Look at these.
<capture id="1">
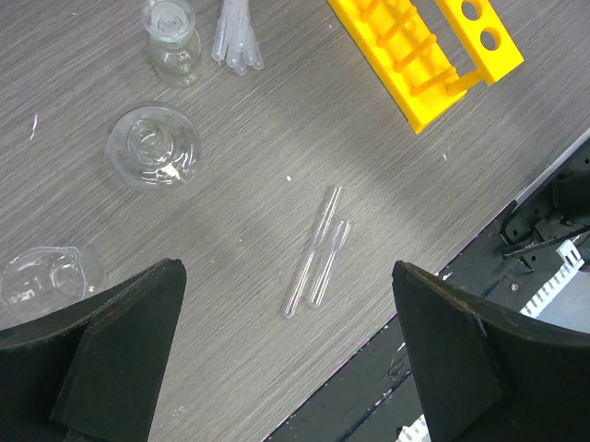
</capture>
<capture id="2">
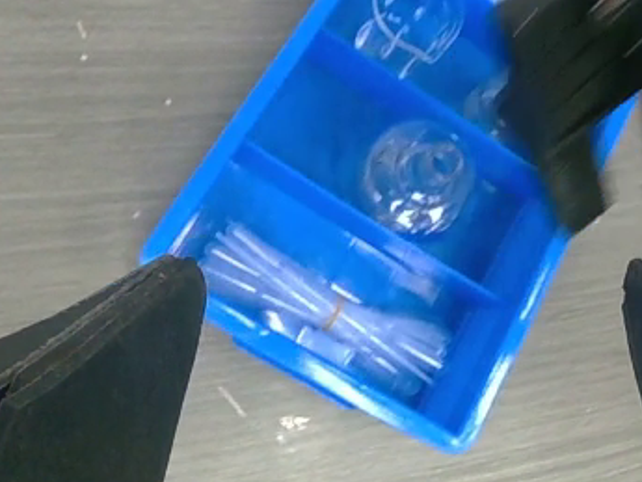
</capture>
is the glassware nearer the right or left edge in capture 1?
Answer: left
